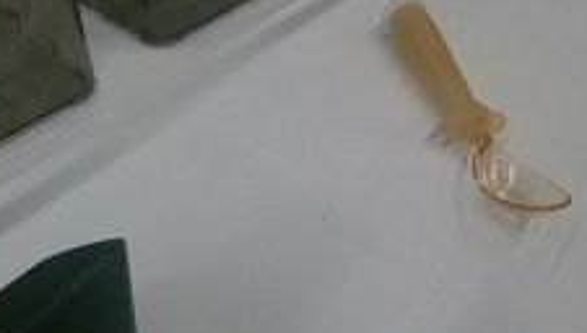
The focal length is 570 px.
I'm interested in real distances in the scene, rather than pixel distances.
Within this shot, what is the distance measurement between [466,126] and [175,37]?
4.94 inches

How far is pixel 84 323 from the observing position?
0.238 feet

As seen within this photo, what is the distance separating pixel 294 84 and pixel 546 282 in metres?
0.12

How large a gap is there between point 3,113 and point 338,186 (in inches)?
4.39

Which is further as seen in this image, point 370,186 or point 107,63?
point 107,63

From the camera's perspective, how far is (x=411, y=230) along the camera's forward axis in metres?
0.18

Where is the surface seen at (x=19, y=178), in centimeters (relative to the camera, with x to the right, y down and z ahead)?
(-8.7, 0.4, 19.1)

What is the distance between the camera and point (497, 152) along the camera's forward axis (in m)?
0.21

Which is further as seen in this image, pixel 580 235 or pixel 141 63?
pixel 141 63

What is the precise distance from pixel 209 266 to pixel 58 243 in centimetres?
4.5

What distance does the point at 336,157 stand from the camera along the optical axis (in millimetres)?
207

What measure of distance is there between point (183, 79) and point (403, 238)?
0.11 metres

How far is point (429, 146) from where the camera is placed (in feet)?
0.70

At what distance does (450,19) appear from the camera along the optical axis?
0.28 meters

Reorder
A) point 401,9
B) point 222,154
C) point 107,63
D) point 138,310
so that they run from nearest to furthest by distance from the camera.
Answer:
1. point 138,310
2. point 222,154
3. point 107,63
4. point 401,9

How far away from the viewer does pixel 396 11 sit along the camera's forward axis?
0.844 feet

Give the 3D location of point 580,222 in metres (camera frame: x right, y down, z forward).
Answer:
(0.103, 0.020, 0.192)

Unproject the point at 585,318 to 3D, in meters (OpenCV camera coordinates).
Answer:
(0.091, 0.047, 0.164)

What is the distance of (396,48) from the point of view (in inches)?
10.19

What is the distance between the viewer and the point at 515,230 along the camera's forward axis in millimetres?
187

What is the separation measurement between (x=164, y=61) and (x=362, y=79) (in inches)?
3.18

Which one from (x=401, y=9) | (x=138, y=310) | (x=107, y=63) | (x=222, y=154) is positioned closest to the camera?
(x=138, y=310)

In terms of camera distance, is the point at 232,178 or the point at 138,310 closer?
the point at 138,310
